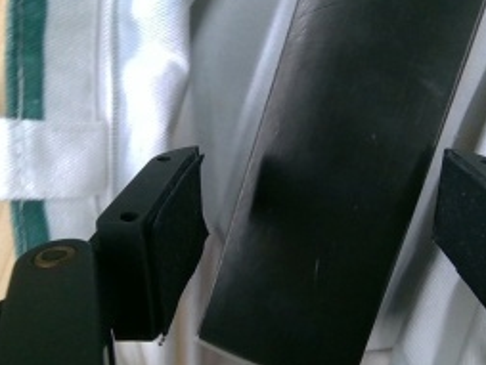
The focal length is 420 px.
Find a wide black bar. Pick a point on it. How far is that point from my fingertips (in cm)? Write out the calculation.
Where the fingertips would meet: at (311, 159), depth ~ 10.8 cm
Wide black bar: at (393, 0), depth ~ 11.0 cm
Forward = object depth - fingertip depth = 11.0 - 10.8 = 0.2 cm
Right of the fingertips ~ 2.2 cm
Down from the fingertips ~ -4.2 cm
Straight-line distance = sqrt(forward**2 + right**2 + down**2) = sqrt(0.2**2 + 2.2**2 + (-4.2)**2) = 4.7 cm
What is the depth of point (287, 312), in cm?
12.1
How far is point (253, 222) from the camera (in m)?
0.121
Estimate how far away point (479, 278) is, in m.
0.087
